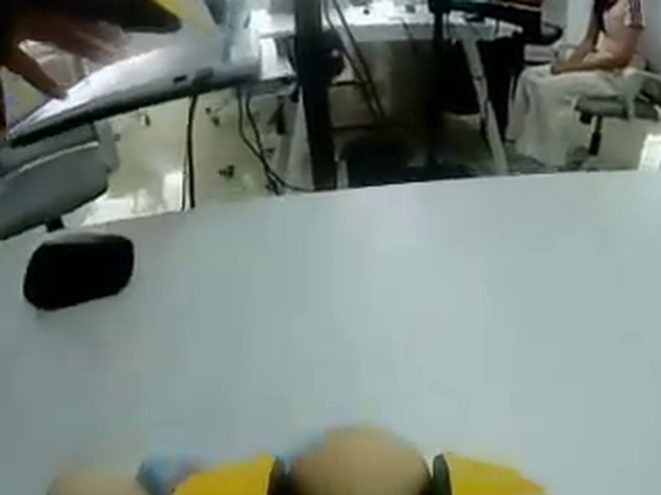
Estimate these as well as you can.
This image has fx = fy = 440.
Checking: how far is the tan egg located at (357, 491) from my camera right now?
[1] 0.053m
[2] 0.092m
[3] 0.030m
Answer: [2]
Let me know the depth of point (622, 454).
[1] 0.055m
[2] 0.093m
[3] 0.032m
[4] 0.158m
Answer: [4]
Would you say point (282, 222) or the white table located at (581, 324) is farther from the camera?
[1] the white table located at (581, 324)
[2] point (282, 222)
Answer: [2]
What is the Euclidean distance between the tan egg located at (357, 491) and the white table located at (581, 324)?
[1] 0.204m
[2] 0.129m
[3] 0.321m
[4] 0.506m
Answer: [1]
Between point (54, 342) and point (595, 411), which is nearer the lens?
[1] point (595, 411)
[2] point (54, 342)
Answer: [1]
